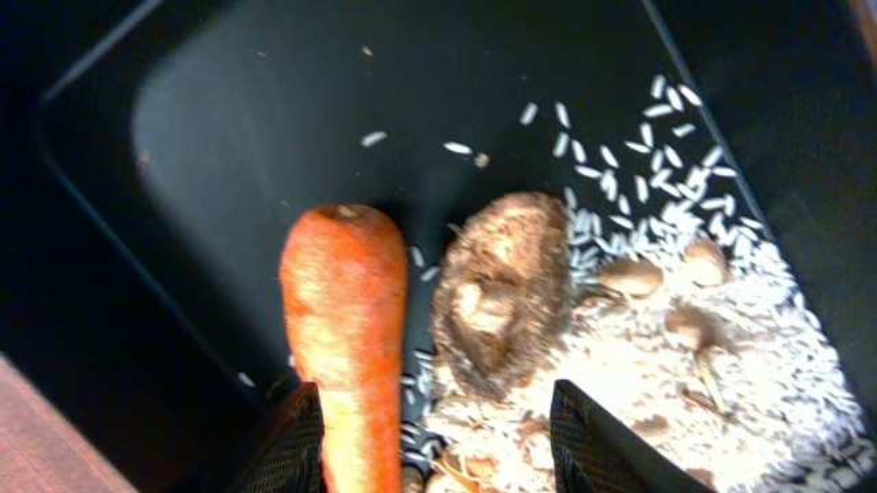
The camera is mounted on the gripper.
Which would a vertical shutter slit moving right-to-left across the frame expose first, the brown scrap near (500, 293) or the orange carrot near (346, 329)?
The brown scrap.
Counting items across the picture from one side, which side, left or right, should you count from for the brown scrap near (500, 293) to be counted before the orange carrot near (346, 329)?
Right.
